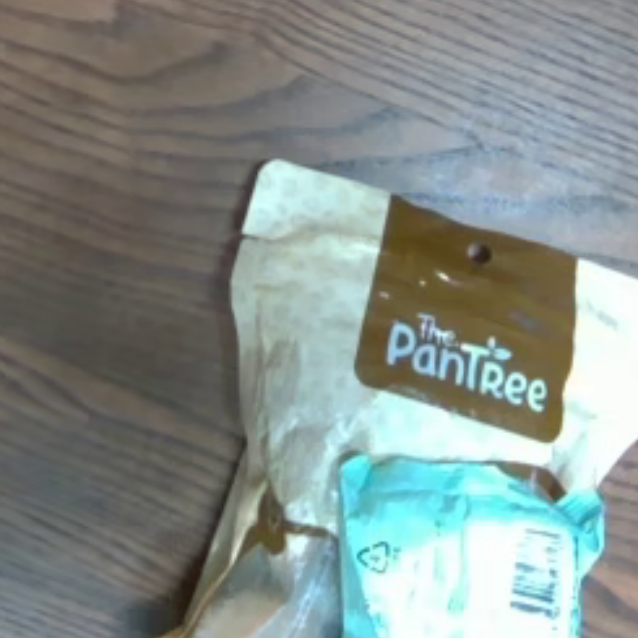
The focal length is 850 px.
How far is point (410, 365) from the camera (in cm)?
25.4
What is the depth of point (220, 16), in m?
0.287
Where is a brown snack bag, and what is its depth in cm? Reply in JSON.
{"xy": [443, 345], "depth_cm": 25.8}
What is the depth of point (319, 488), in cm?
24.5
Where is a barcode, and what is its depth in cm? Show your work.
Location: (535, 584)
Endpoints: (534, 614), (541, 528)
Size in the image = √((541 - 534)² + (614 - 528)²) = 86 px
Real size ≈ 2.3 cm
Distance from the camera = focal length × real size / size in the image = 850 × 2.3 / 86 = 22.7 cm
